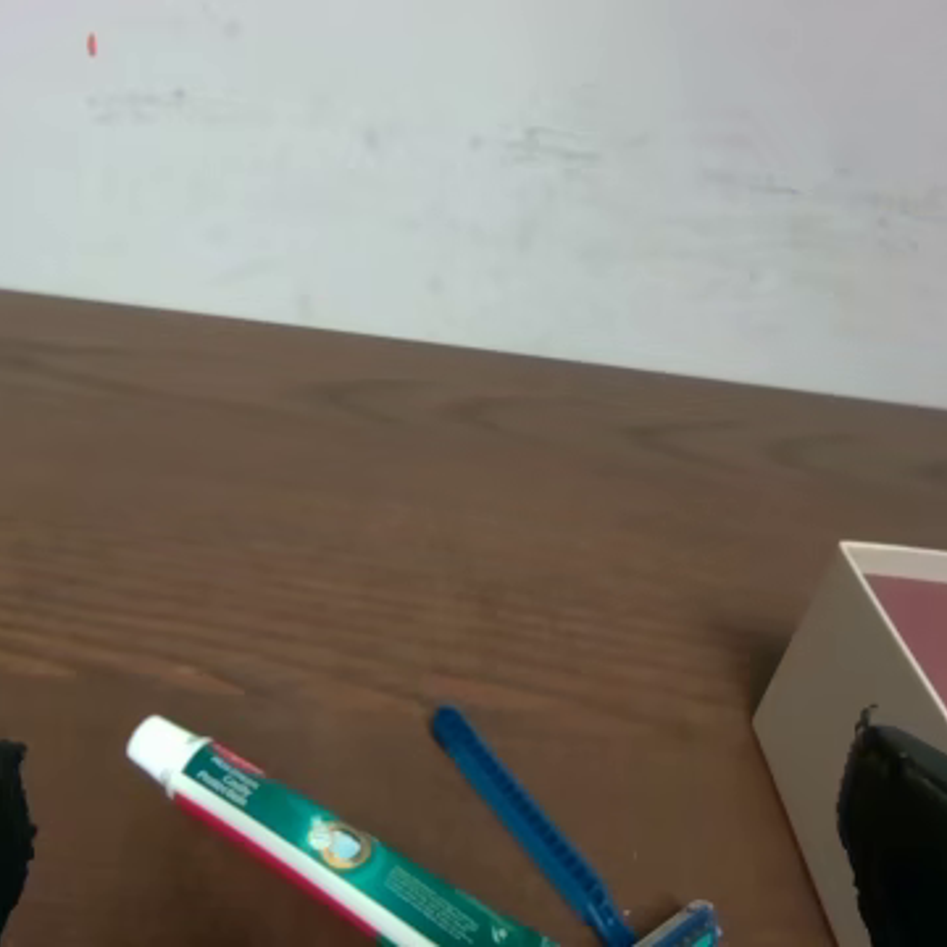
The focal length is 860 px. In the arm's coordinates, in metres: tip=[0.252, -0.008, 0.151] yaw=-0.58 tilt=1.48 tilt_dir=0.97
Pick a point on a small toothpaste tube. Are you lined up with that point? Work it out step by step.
Small toothpaste tube: pixel (403, 906)
Going straight down, the gripper lands: below the picture
Error right in the picture ≈ 0.021 m
Error up in the picture ≈ 0.079 m
Picture right, in the arm's axes = (cos(yaw), sin(yaw)) = (cos(-0.58), sin(-0.58)) = (0.836, -0.548)
Picture up, in the arm's axes = (-sin(yaw), cos(yaw)) = (0.548, 0.836)
Move = error right × picture right + error up × picture up = 0.021 × (0.836, -0.548) + 0.079 × (0.548, 0.836) = (0.061, 0.055) m
Target = tip + move = (0.252, -0.008) + (0.061, 0.055) = (0.313, 0.047) m
Distance to move = √(0.061² + 0.055²) = 0.082 m
Lined up (within 0.02 m)? 0.082 ≥ 0.02, so no
